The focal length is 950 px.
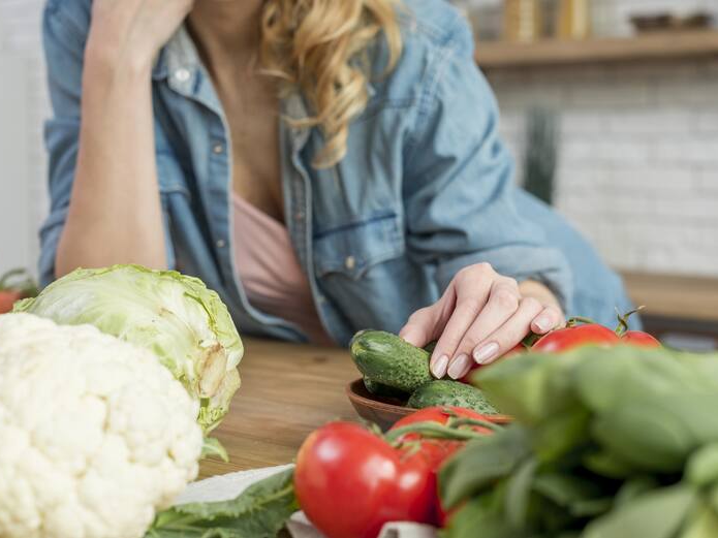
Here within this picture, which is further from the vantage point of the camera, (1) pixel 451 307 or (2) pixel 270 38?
(2) pixel 270 38

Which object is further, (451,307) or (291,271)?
(291,271)

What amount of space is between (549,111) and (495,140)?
5.56ft

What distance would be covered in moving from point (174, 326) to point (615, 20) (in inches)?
105

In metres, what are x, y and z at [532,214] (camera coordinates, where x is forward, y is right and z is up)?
(1.91, 0.35, 0.11)

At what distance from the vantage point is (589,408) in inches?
17.1

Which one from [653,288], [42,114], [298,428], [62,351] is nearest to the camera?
[62,351]

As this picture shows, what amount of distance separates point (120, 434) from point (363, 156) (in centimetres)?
108

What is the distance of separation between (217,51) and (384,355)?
0.97 meters

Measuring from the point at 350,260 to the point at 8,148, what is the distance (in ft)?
10.1

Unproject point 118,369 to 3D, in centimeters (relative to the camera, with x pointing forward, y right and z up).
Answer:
(60, -15, -6)

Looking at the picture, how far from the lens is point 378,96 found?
1.59 m

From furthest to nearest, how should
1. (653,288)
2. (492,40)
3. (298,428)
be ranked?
(492,40) → (653,288) → (298,428)

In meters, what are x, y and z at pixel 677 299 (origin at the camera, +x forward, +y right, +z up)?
(2.63, 0.88, -0.09)

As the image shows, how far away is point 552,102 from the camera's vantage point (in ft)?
10.8

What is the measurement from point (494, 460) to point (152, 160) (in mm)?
1123

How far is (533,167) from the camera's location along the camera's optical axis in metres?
3.14

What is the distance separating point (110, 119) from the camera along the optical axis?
4.80ft

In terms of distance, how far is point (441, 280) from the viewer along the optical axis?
1.56 m

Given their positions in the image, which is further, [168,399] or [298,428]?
[298,428]

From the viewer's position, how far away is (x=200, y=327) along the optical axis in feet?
2.79

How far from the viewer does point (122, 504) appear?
22.2 inches

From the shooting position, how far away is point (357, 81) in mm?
1545
